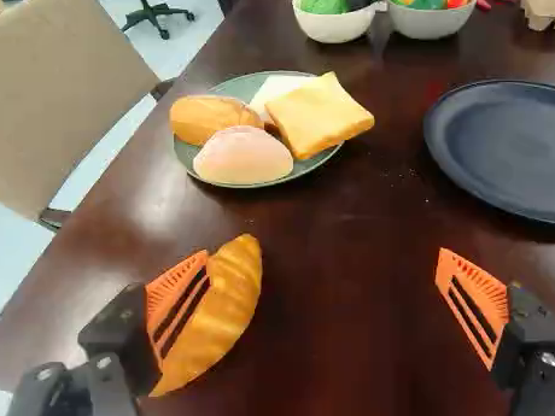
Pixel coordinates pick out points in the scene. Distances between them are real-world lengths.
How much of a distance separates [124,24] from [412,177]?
3382mm

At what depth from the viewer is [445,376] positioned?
21.1 cm

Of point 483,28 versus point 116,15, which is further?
point 116,15

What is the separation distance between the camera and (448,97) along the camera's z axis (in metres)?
0.381

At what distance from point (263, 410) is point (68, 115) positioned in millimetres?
671

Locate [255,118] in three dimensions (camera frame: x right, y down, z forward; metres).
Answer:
(-0.026, -0.113, 0.370)

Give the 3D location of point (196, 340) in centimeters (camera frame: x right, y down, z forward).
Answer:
(-6.1, 10.2, 23.8)

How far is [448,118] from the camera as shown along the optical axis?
361 mm

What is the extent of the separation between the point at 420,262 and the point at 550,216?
14.4cm

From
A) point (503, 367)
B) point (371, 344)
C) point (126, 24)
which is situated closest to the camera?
point (503, 367)

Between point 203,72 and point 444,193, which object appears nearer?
point 444,193

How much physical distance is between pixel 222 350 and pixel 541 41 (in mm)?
705

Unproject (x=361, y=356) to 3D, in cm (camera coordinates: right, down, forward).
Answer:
(7.0, 12.3, 23.4)

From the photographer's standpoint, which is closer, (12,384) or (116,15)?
(12,384)

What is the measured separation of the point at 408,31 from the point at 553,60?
9.91 inches

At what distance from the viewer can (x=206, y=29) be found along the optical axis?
8.534 feet

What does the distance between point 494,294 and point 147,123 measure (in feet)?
1.697

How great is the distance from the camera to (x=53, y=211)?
661 millimetres

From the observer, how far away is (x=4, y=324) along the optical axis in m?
0.328

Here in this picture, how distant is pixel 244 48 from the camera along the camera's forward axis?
60.5 cm

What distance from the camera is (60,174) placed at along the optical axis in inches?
25.19

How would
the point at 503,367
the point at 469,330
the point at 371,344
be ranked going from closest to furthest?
the point at 503,367 < the point at 469,330 < the point at 371,344

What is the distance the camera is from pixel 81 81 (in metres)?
0.657
